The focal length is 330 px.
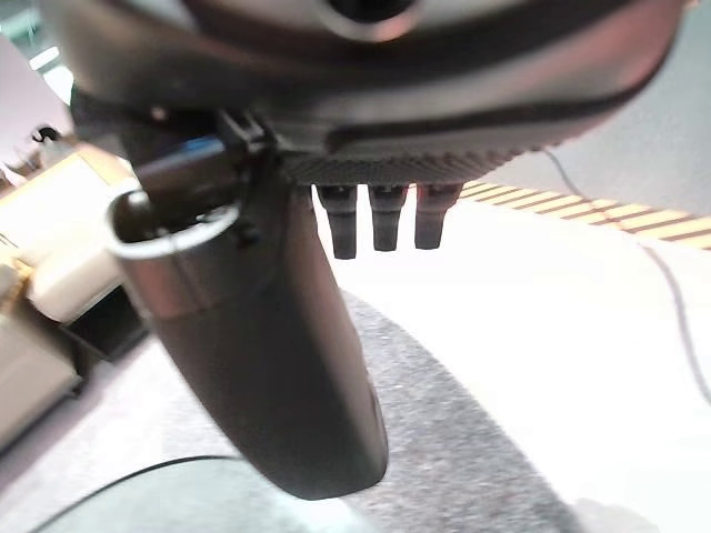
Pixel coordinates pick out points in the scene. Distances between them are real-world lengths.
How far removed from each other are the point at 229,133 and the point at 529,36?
40 mm

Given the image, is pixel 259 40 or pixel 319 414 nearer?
pixel 259 40

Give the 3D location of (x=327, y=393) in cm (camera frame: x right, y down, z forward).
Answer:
(-0.5, 2.4, 6.8)

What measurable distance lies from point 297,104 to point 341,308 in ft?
0.134

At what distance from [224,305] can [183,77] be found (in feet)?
0.103

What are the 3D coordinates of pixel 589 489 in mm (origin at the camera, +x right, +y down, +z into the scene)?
(228, 205, 320)

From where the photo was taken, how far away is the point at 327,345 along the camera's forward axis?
0.065m

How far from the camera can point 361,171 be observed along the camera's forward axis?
0.197ft

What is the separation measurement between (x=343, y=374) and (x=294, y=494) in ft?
0.128

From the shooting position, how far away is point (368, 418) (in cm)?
8.0

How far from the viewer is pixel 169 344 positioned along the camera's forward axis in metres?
0.054

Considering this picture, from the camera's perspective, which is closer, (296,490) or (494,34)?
(494,34)

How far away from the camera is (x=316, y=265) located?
0.061 m

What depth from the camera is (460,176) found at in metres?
0.066

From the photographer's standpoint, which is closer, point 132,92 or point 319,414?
point 132,92

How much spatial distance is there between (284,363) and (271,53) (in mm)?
47

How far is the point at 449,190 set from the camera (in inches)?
4.14

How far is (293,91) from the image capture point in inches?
1.71

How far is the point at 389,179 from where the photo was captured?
0.066m

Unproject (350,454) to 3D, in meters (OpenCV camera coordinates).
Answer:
(-0.001, 0.041, 0.077)
